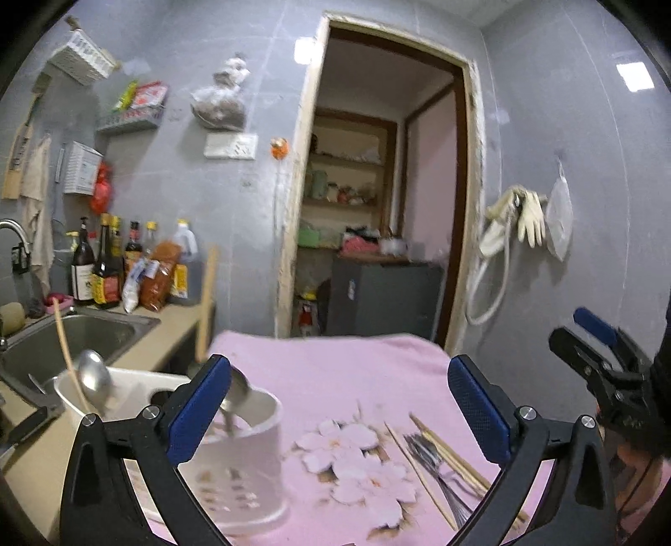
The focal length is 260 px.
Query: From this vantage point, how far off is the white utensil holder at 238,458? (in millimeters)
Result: 119mm
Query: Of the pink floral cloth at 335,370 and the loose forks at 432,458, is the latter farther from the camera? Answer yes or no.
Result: no
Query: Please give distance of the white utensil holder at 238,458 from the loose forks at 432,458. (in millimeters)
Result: 230mm
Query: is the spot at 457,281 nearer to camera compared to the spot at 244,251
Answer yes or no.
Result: no
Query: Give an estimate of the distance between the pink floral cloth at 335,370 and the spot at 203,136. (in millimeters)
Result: 808mm
